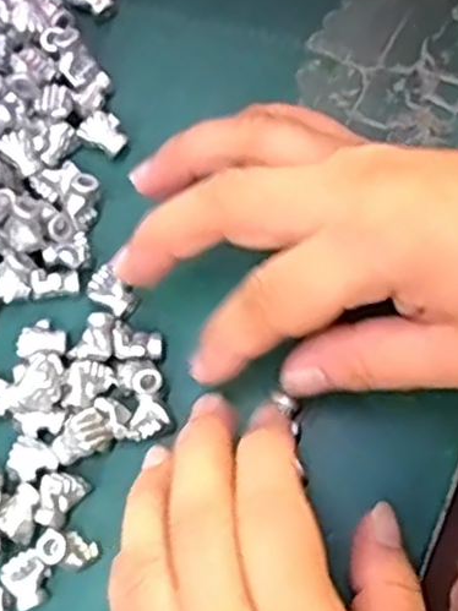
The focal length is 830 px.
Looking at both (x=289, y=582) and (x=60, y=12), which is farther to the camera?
(x=60, y=12)

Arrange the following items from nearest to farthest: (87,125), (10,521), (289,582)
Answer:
(289,582), (10,521), (87,125)

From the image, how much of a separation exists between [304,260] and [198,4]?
0.147 m

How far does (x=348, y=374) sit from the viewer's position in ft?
0.814

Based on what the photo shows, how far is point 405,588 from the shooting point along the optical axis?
23.9cm

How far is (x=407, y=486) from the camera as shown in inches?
10.85

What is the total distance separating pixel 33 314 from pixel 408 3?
0.595 ft

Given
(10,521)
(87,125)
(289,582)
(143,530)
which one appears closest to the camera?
(289,582)

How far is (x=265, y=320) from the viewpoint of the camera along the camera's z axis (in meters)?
0.234

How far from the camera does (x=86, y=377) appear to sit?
0.912 ft

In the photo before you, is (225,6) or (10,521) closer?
(10,521)

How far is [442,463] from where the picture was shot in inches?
10.76

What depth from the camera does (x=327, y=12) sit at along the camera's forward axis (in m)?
0.317

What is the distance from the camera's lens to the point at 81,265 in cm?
29.2

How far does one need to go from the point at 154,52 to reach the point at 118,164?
49 mm

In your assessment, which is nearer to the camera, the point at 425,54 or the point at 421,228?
the point at 421,228

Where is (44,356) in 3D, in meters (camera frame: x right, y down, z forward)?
(-0.061, 0.017, 0.278)

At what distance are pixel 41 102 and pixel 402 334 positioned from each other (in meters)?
0.156

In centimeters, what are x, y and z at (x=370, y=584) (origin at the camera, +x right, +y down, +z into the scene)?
(4.1, 8.1, 23.9)

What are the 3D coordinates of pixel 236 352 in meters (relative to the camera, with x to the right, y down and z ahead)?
(0.002, 0.014, 0.245)

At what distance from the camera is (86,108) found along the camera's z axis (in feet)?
0.999

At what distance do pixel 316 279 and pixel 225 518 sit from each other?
0.227ft

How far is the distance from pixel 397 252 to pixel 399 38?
124 mm
